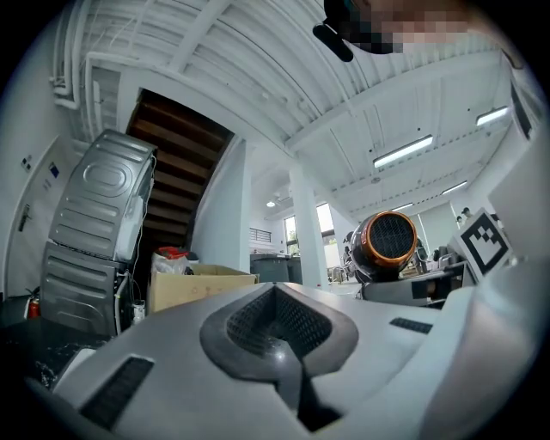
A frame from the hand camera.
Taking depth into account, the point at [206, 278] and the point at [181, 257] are 0.3 metres apart.
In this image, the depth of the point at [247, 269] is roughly 1.0 metres.
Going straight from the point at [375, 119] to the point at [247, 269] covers 2.6 metres.
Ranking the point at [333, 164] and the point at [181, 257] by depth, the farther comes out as the point at [333, 164].
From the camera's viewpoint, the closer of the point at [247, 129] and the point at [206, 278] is the point at [206, 278].
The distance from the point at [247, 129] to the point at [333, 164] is 1.8 metres.
